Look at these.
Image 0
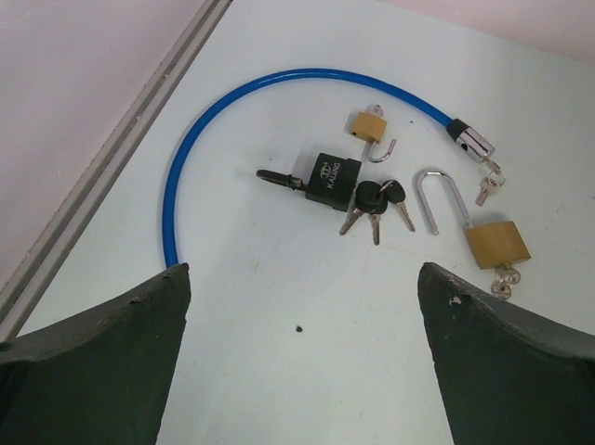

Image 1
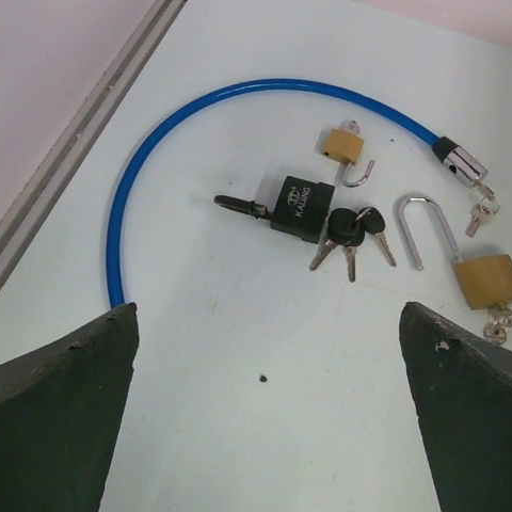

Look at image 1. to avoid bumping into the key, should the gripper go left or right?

Left.

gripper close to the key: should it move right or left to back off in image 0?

Left.

